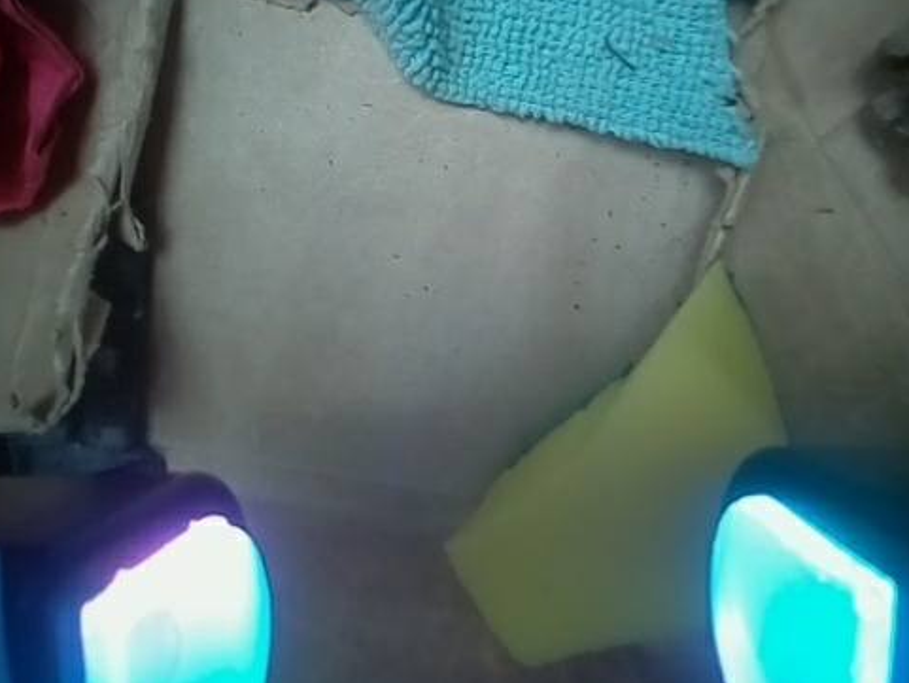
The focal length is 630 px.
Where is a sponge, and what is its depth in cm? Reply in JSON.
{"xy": [579, 557], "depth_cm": 9.0}
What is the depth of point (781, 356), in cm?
11.2
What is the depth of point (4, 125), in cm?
10.1
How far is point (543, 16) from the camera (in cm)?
10.5
